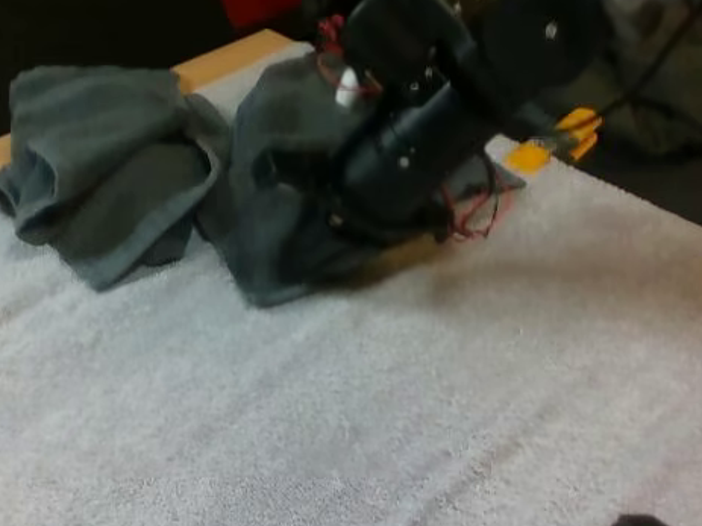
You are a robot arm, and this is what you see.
Question: What's the depth of the spot at pixel (146, 246) in this frame? (Unit: cm) A rough figure will do.
Answer: 53

Question: Quick one: depth of the spot at pixel (548, 511)? (Unit: cm) A rough figure will do.
Answer: 44

Question: how far away is the spot at pixel (75, 123) from the camera in this shot
(Unit: cm) A rough figure will do.
Answer: 57

Question: Along the viewing direction, how far away is the spot at pixel (552, 229)? (Unit: cm) A rough figure will do.
Answer: 61

Question: Now find how far the spot at pixel (363, 332) is from the spot at pixel (146, 246). (Unit: cm) A rough figure will do.
Answer: 13

Question: is the spot at pixel (431, 481) more distant from the lens than the spot at pixel (363, 332)
Reply YES or NO.
Answer: NO.

Question: So how far away from us is the spot at pixel (695, 78) in this picture? (Unit: cm) A rough figure will do.
Answer: 97

